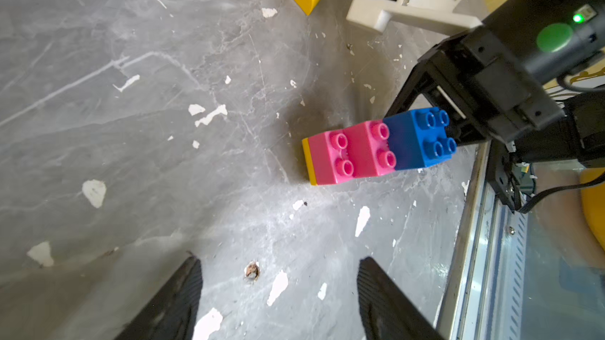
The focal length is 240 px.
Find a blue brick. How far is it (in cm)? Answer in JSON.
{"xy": [421, 144], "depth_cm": 13.4}
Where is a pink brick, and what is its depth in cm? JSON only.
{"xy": [371, 156], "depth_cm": 14.2}
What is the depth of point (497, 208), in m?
0.323
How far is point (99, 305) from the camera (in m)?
0.111
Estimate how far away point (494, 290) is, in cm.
27.6
